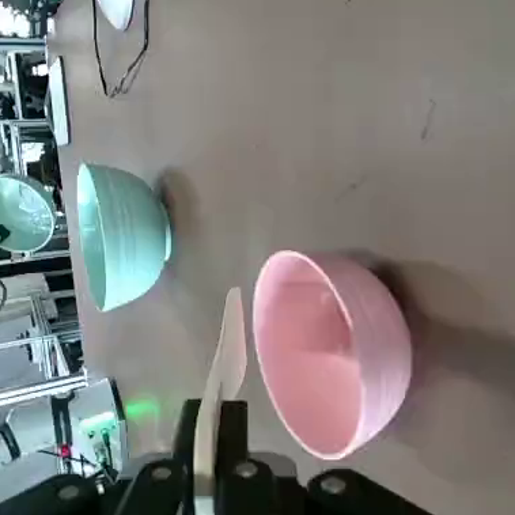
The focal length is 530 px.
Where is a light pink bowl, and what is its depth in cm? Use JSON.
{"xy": [330, 329], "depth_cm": 34.6}
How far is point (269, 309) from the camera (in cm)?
34.8
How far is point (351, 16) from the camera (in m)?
0.312
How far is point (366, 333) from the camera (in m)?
0.255
